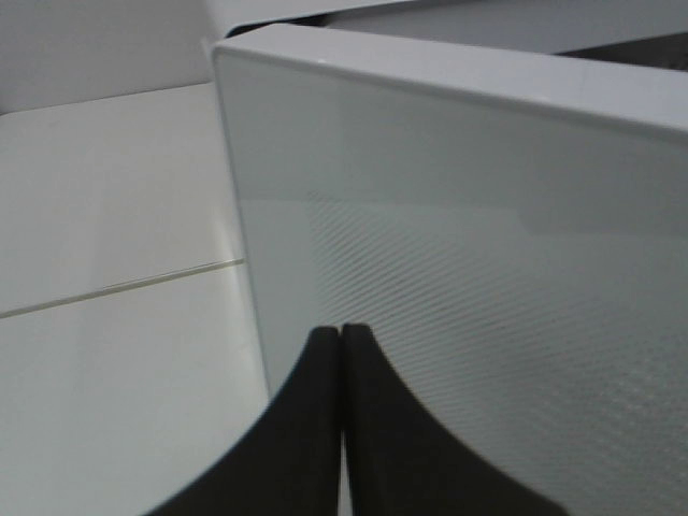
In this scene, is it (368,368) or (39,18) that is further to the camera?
(39,18)

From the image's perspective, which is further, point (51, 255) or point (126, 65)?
point (126, 65)

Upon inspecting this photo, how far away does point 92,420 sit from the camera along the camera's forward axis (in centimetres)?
36.6

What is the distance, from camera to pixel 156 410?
0.37 metres

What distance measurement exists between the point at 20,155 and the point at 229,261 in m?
0.46

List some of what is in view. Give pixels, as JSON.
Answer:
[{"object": "door", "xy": [485, 270]}]

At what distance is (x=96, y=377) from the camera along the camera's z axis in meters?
0.40

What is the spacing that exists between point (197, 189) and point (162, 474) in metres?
0.40

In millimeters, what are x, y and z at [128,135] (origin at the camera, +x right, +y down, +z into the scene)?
(-325, -150, 813)

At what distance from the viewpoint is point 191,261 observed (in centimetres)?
52.5

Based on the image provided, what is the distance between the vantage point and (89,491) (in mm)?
321

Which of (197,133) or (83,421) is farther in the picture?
(197,133)

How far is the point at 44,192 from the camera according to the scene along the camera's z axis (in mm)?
679

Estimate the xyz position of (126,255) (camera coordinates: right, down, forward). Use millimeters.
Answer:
(-220, 21, 544)

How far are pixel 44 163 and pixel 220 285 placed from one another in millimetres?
428

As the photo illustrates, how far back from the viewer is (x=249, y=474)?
0.219ft

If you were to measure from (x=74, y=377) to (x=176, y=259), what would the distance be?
0.515 feet

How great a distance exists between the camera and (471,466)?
6.8 centimetres
